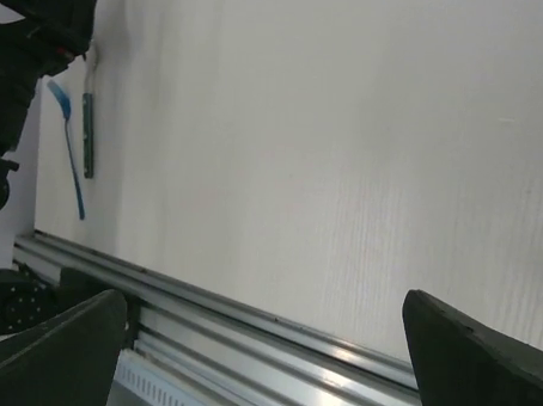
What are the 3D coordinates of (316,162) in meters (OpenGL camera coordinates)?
(0.037, 0.033, -0.391)

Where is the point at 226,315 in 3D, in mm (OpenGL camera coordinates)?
(-45, -114, -469)

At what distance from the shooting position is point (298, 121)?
40.6 cm

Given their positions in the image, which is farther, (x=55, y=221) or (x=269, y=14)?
(x=55, y=221)

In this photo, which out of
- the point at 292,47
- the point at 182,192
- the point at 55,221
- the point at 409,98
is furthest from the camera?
the point at 55,221

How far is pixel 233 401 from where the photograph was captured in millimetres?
450

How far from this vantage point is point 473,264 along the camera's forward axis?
0.994 feet

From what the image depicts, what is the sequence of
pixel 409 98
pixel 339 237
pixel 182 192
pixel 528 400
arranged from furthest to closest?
pixel 182 192
pixel 339 237
pixel 409 98
pixel 528 400

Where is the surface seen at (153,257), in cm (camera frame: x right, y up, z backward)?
(-13.8, -6.4, -54.6)

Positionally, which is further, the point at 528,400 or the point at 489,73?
the point at 489,73

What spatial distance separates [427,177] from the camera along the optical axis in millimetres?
326

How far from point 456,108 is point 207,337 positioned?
32.3 cm

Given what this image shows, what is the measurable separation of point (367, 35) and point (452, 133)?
0.105m

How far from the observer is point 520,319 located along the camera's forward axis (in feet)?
0.924

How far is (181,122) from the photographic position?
0.515m

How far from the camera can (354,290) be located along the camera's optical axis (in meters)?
0.362

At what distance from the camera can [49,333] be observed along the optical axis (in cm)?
10.0

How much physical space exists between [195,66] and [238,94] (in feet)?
0.252

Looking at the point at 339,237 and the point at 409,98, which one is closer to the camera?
the point at 409,98

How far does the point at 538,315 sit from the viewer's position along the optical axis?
0.275 m

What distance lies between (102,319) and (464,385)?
9.3 cm

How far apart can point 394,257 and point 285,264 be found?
10.6cm

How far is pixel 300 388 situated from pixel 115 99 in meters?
0.427
